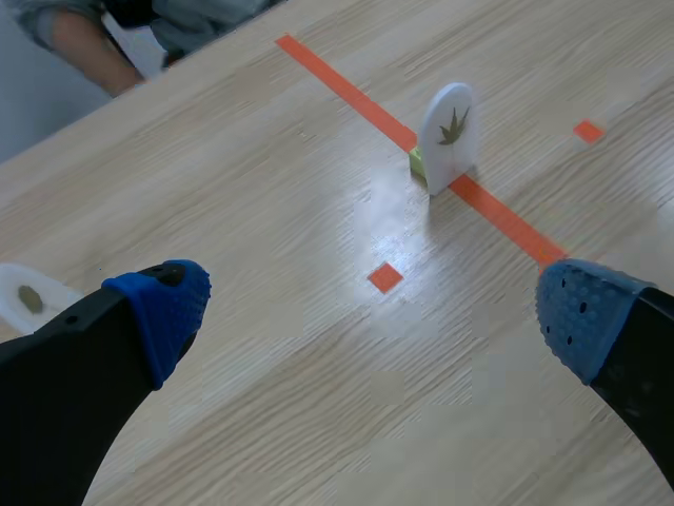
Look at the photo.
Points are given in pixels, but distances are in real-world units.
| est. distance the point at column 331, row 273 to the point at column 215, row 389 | 12.2 centimetres |
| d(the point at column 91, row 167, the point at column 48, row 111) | 56.9 centimetres |
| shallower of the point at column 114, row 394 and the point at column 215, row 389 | the point at column 114, row 394 |
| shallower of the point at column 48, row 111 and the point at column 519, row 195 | the point at column 519, row 195 |
